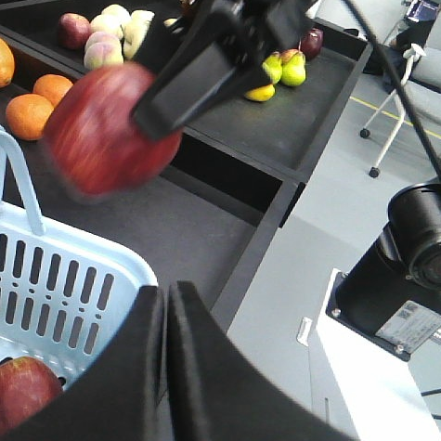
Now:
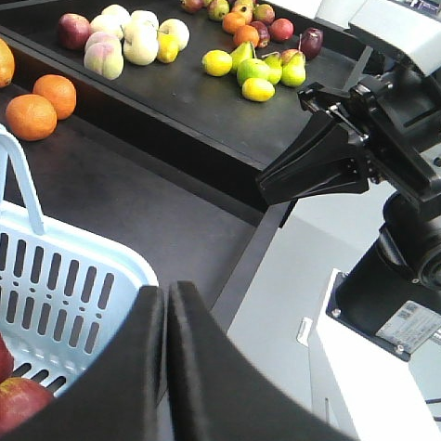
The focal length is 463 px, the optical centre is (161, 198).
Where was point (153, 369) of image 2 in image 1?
on the gripper
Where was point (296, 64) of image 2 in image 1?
[296, 64]
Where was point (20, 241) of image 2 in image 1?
[20, 242]
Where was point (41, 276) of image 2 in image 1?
[40, 276]
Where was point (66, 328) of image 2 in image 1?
[65, 328]
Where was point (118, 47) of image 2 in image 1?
[118, 47]
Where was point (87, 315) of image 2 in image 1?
[87, 315]
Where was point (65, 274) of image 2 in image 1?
[64, 275]
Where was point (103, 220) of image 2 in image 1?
[103, 220]
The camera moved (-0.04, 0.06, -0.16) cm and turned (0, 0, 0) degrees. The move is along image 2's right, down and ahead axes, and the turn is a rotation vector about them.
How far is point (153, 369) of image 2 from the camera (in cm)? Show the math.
Match in image 1: it moves with the camera, so can't triangulate
Estimated depth ≈ 8.0 cm
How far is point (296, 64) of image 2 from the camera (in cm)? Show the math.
Match in image 1: (296, 64)
Lens distortion: small
With the camera's turn undone = (296, 64) rotated by (0, 0, 0) degrees = (296, 64)
Parallax in x = 296 − 296 = 0 px, too small to triangulate
Estimated depth ≈ 125.6 cm
